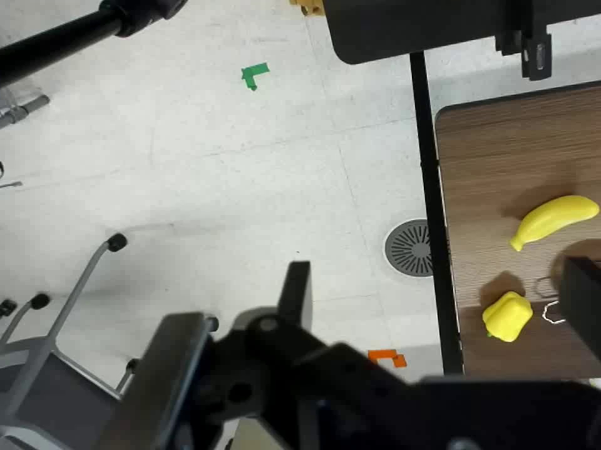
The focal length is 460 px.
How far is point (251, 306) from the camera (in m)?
1.75
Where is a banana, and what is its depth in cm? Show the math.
Position in the image: (568, 210)
Edge pixels: (544, 203), (556, 230)
Size in pixels = √((556 − 544)² + (230 − 203)²) = 30 px
True size ≈ 3.5 cm
Distance from the camera = focal length × true size ÷ size in pixels = 460 × 3.5 ÷ 30 = 53.7 cm
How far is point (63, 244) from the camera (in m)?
1.65
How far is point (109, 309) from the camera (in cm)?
183.9
